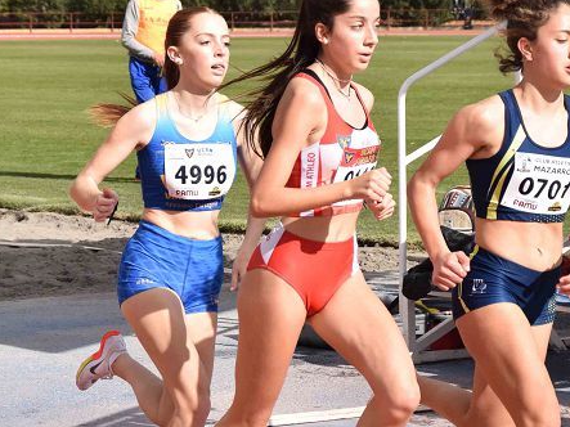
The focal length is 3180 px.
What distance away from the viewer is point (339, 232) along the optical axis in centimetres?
1016

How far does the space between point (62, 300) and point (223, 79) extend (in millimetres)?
11074

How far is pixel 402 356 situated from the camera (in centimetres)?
1015

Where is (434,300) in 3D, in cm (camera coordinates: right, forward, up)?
(85, 1805, -49)

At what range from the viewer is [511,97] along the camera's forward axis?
405 inches

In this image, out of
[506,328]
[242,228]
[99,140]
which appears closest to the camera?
[506,328]

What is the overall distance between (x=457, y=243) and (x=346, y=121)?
291 inches

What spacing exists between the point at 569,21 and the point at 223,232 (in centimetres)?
1771

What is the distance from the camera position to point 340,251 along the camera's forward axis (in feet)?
33.3

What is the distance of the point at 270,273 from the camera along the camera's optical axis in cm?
1000

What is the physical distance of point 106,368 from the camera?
1160 centimetres

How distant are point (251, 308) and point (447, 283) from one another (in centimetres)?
70

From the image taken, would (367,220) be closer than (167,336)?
No

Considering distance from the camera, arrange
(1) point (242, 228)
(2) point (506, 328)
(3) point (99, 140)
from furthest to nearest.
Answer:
(3) point (99, 140) → (1) point (242, 228) → (2) point (506, 328)

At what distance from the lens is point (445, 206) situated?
18.2 meters

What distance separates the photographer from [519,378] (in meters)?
9.81

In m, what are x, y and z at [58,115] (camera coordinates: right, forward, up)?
(-3.92, 55.07, 1.71)

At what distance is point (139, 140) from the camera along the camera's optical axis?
1075 cm

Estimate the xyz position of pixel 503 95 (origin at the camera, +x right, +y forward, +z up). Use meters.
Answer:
(0.71, 10.32, 0.38)

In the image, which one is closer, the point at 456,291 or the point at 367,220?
the point at 456,291

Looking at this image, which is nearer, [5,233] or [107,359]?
[107,359]

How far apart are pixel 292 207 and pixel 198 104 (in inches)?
53.0

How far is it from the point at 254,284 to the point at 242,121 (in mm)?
855
